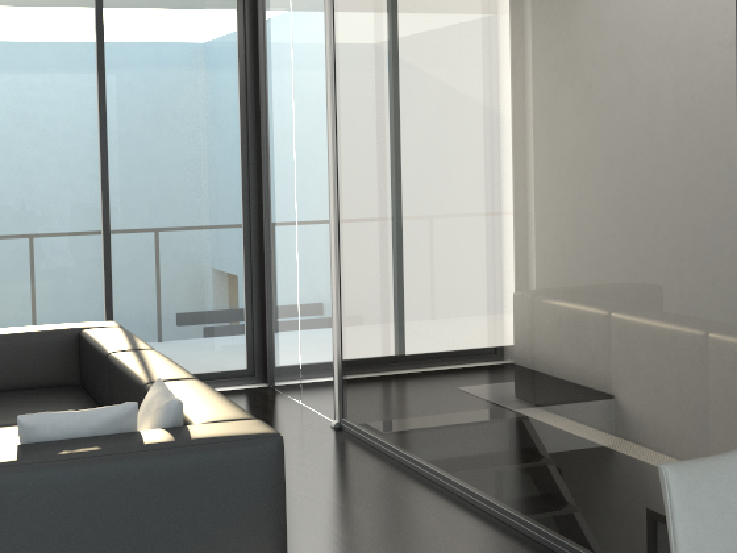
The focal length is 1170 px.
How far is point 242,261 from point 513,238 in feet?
10.9

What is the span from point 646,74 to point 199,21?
421 centimetres

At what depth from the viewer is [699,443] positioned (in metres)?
3.68

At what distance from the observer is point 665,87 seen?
12.1ft

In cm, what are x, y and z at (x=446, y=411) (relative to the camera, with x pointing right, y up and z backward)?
(34, -60, -526)

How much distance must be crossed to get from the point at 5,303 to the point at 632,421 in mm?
4341

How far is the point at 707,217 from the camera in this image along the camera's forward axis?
356 centimetres

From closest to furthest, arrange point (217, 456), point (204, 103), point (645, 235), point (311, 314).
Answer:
point (217, 456), point (645, 235), point (311, 314), point (204, 103)

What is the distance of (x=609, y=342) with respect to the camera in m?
4.08

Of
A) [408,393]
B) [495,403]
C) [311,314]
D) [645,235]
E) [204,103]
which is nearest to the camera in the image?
[645,235]

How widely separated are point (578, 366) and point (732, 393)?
0.81 metres

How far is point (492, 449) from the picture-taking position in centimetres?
490

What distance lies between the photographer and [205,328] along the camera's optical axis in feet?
24.8

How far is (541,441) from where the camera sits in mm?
4536

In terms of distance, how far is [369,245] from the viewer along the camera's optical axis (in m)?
5.95

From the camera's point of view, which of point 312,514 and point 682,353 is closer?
point 682,353

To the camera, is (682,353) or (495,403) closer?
(682,353)

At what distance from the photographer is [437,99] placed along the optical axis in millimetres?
5139

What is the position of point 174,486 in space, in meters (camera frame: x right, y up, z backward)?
(-0.58, -0.62, -3.47)

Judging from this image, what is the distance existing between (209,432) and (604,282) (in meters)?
1.46

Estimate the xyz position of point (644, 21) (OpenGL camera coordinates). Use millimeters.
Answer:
(884, 819, -3763)

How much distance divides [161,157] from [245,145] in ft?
1.86

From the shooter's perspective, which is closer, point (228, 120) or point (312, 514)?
point (312, 514)
